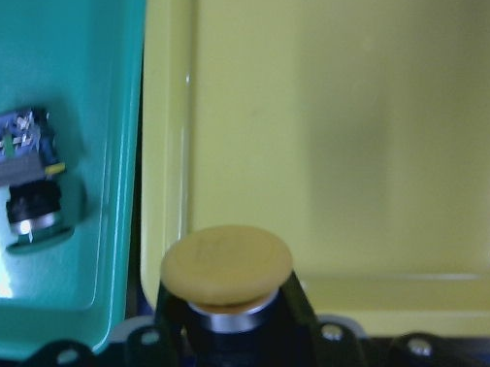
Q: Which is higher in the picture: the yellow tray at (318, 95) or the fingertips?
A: In the picture, the yellow tray at (318, 95) appears higher than the fingertips.
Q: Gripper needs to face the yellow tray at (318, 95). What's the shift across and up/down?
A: Translate 63mm to the right and 68mm up.
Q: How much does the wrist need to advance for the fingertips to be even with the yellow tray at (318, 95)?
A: Approximately 120mm.
